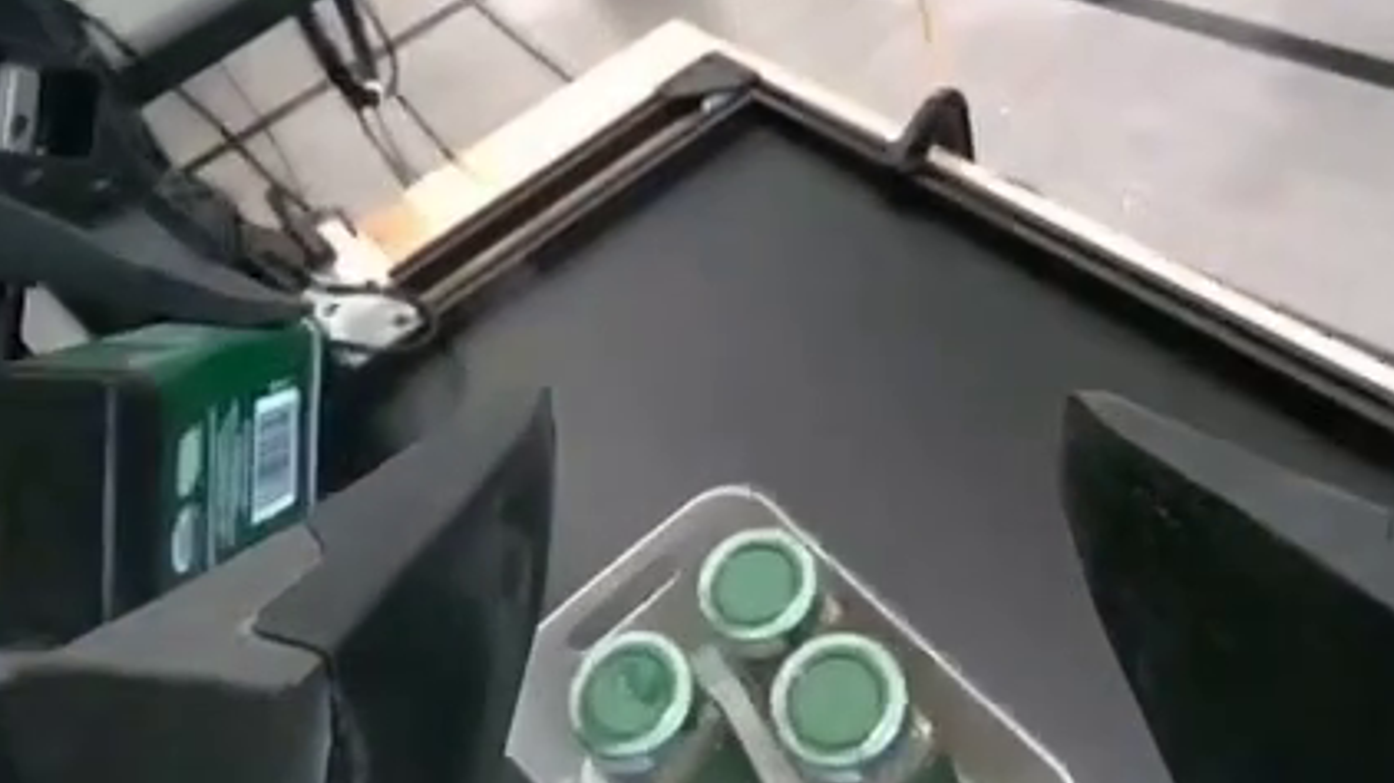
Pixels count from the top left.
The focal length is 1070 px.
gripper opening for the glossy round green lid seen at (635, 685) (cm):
4
